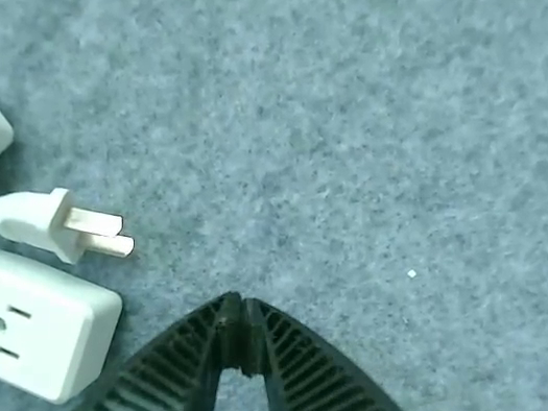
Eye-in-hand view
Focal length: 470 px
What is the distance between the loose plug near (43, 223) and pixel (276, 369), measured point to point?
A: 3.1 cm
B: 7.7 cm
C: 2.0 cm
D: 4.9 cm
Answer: B: 7.7 cm
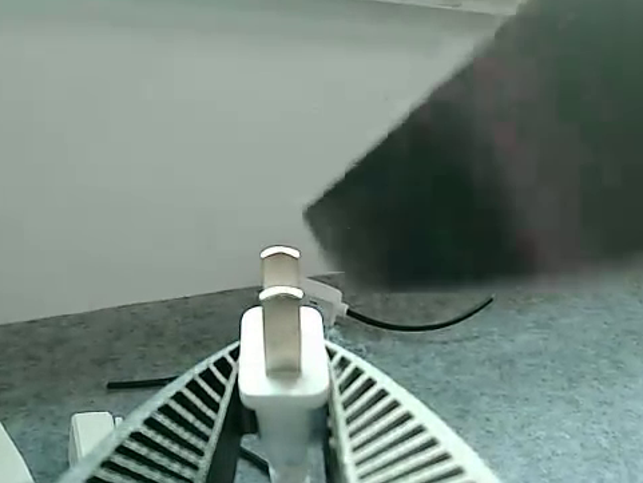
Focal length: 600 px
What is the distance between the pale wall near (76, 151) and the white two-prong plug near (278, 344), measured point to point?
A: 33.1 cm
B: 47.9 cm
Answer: A: 33.1 cm
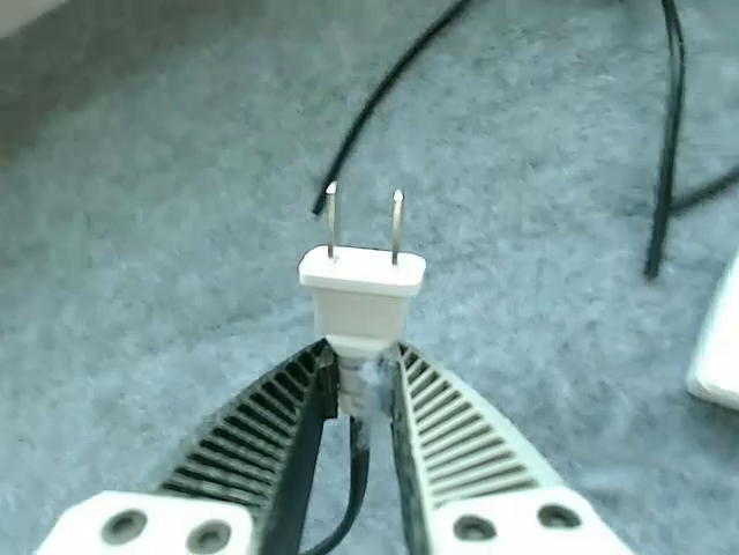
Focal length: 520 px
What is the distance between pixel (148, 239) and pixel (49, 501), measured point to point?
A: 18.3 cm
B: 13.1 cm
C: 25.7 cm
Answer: B: 13.1 cm
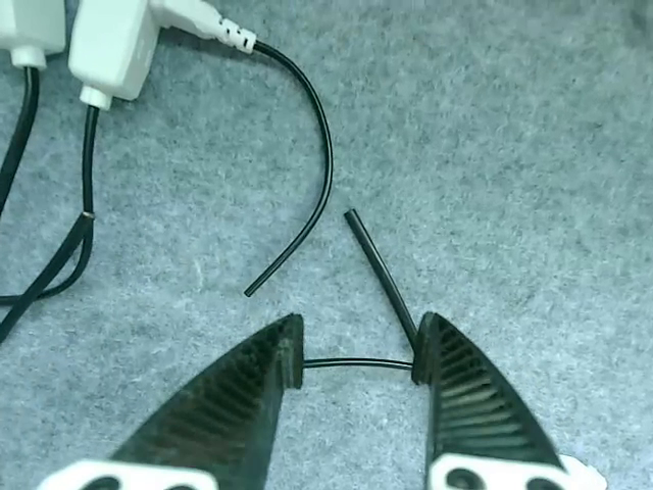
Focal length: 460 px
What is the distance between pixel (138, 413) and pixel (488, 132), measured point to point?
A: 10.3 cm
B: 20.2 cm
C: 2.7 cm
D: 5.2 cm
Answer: B: 20.2 cm
